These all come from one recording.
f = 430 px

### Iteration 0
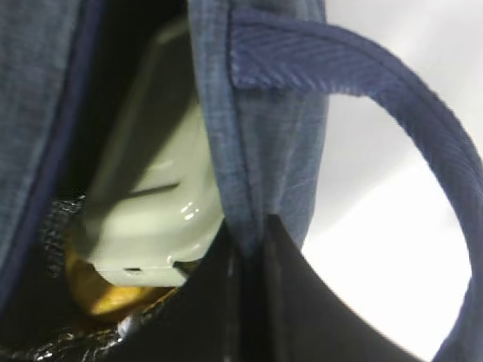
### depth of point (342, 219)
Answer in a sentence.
The camera is separated from point (342, 219) by 26.6 cm.

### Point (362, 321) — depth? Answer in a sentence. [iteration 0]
The z-distance from the camera to point (362, 321) is 7.2 cm.

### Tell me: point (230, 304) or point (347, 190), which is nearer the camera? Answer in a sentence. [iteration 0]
Between point (230, 304) and point (347, 190), the one more in the foreground is point (230, 304).


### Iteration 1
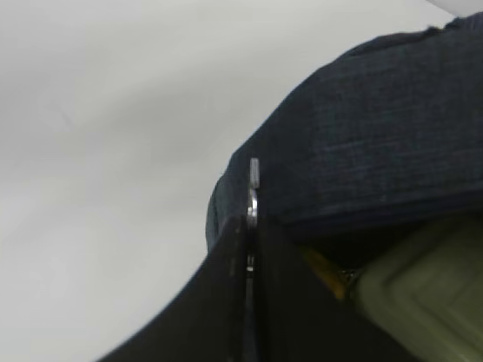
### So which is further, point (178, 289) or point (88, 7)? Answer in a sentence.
Measured from the camera, the farther of point (178, 289) and point (88, 7) is point (88, 7).

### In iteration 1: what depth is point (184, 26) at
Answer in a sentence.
Judging by eye, point (184, 26) is 47.9 cm from the camera.


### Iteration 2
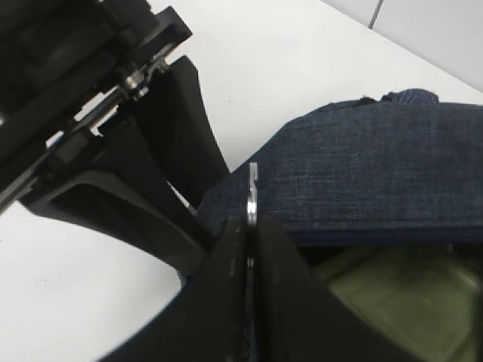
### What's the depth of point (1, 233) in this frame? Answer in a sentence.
Point (1, 233) sits 34.4 cm from the camera.

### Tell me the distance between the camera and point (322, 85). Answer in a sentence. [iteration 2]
The z-distance from the camera to point (322, 85) is 49.0 cm.

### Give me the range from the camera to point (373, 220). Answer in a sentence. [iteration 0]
Point (373, 220) appears at a camera distance of 26.2 cm.


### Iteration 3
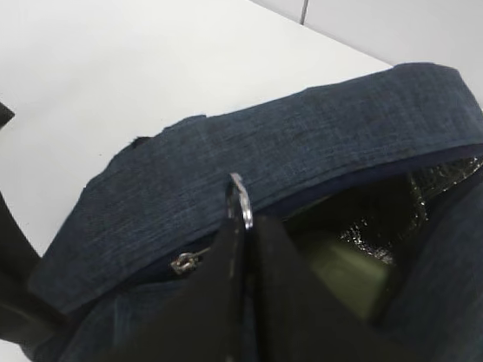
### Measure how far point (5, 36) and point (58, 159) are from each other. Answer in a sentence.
Going straight from point (5, 36) to point (58, 159) covers 23.6 cm.

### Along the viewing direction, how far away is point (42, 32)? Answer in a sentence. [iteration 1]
Looking through the camera, point (42, 32) is about 46.0 cm away.

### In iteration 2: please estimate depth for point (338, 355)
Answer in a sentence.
The distance between the lens and point (338, 355) is 6.2 cm.

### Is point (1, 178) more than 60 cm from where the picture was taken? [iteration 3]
no

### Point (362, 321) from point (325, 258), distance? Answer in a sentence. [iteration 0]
The real-world distance between point (362, 321) and point (325, 258) is approximately 20.1 cm.

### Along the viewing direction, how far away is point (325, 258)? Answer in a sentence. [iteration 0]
The distance from the camera to point (325, 258) is 26.9 cm.

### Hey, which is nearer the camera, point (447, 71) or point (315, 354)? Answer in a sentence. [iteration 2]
Depth-wise, of point (447, 71) and point (315, 354), the nearer is point (315, 354).

